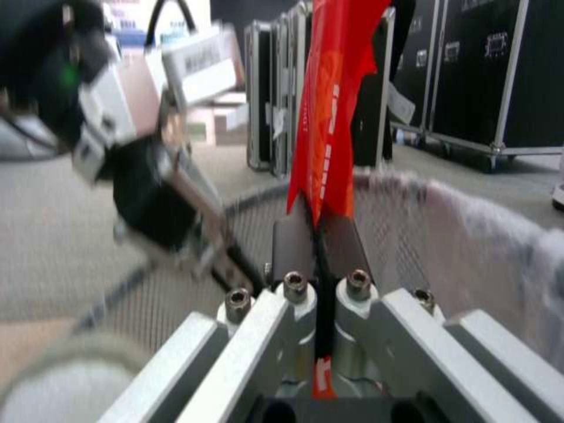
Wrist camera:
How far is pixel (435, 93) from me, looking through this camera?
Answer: about 7.8 ft
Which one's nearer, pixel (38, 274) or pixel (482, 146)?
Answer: pixel (38, 274)
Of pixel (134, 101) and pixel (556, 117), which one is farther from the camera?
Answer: pixel (556, 117)
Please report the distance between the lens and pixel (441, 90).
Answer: about 7.6 ft
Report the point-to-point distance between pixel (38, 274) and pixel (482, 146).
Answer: about 8.4 ft
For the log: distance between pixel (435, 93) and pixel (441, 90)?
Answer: about 0.2 ft
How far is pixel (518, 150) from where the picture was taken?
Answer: about 6.8 ft
